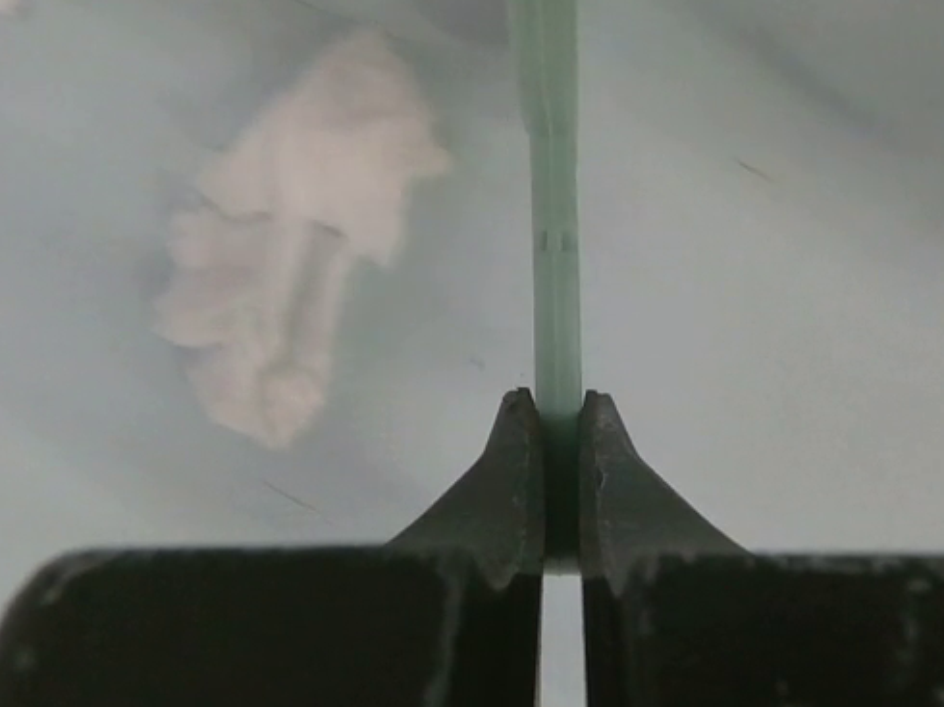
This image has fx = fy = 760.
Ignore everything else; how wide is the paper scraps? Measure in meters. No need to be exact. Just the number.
0.05
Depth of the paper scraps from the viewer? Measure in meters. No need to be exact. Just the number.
0.25
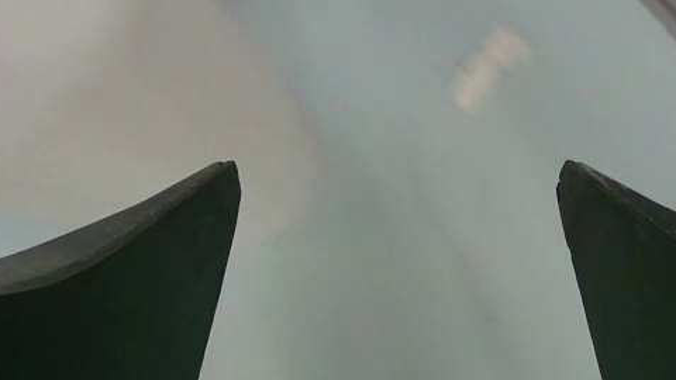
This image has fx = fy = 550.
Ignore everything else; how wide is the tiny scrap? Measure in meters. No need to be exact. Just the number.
0.04
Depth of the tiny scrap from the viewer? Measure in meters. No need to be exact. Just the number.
0.50
